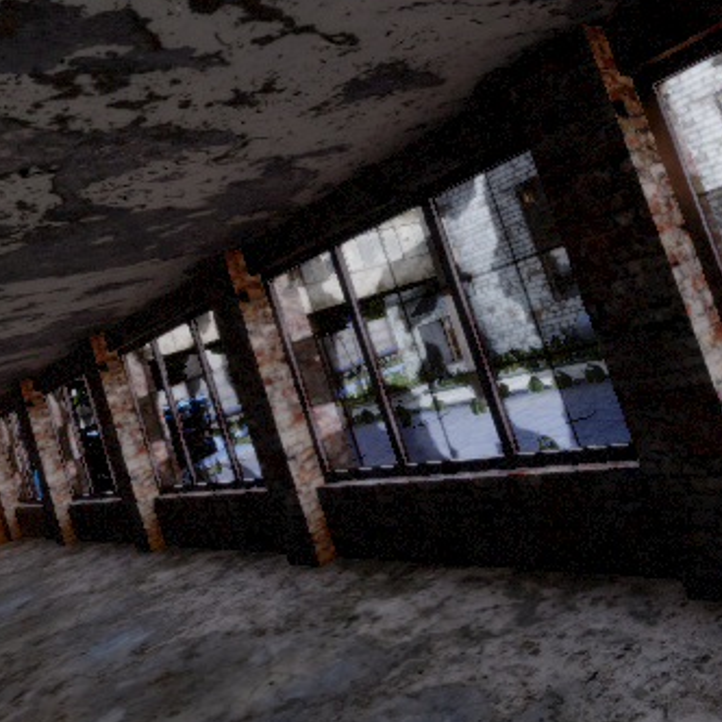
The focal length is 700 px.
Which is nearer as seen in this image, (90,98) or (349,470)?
(90,98)

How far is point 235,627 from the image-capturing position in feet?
21.2

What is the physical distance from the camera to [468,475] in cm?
555

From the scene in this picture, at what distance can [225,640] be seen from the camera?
6.27 m

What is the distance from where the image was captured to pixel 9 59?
225 centimetres

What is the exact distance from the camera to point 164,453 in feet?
36.5

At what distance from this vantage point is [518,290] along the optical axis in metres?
29.2

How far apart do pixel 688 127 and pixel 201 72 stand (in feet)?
75.6

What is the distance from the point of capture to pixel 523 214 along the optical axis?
27.9 meters

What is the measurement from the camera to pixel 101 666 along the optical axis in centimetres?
683

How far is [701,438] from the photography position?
3640mm

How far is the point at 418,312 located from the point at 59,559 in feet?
70.6

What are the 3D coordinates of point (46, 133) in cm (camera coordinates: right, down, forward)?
(-129, -96, 293)

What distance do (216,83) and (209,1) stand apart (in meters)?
0.69

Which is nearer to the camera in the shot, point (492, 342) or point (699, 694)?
point (699, 694)

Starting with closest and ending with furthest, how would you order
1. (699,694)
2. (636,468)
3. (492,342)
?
(699,694), (636,468), (492,342)

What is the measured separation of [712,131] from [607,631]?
71.0ft

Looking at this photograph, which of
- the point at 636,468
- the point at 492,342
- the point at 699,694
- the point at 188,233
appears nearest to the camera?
the point at 699,694

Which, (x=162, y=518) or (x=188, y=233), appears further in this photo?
(x=162, y=518)

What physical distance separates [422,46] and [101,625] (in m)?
7.12

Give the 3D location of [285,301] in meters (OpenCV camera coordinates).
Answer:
(-0.75, -0.68, 7.38)

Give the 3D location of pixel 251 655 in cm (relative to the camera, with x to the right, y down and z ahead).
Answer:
(-77, 211, 574)

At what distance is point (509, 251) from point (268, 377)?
23496 mm
